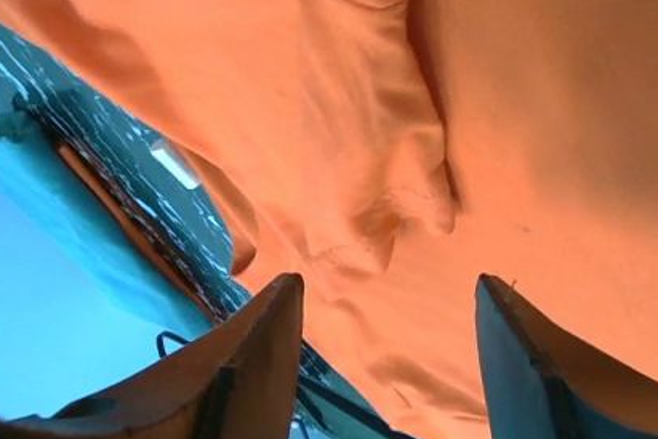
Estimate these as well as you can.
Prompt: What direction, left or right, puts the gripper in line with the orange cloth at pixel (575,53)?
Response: right

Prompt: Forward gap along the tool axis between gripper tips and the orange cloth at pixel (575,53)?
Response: approx. 22 mm

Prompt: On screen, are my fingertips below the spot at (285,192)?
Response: yes

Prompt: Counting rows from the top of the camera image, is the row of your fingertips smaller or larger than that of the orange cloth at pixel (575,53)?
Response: larger

